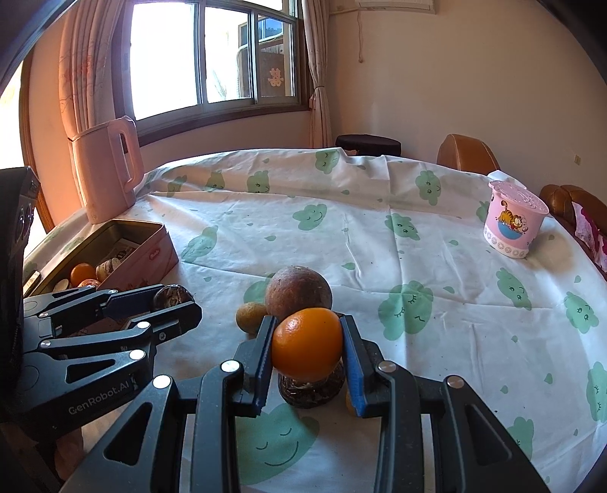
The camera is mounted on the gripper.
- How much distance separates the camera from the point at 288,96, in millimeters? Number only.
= 1759
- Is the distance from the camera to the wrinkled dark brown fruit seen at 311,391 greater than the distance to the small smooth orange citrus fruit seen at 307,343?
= yes
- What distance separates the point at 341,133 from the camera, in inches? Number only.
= 88.5
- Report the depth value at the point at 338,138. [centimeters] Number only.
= 184.1
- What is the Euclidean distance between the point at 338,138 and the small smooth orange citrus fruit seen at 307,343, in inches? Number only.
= 82.4
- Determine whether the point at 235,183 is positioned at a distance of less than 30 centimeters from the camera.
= no
